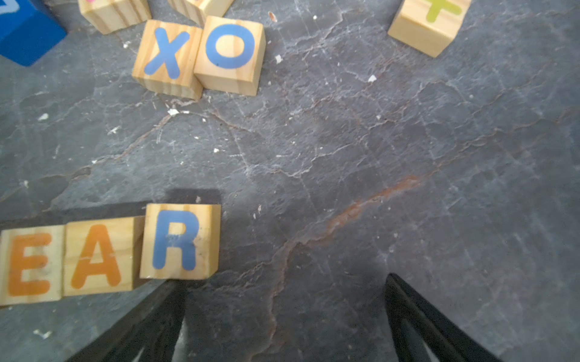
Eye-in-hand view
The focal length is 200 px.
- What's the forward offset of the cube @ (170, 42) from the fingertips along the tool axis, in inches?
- Roughly 2 in.
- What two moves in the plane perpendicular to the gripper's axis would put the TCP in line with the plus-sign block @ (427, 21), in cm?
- Right 7 cm; up 11 cm.
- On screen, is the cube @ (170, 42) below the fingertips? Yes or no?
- No.
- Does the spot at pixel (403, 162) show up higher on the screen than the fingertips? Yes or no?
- Yes.
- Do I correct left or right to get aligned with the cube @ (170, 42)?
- Left.
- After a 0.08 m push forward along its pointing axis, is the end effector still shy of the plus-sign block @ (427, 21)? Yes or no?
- No.
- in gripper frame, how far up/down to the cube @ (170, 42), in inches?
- Up 4 in.
